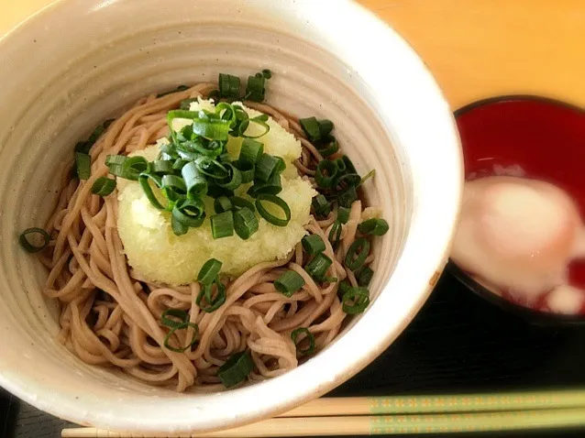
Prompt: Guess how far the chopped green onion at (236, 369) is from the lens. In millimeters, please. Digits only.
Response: 301

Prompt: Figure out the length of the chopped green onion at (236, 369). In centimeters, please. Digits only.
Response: 1.4

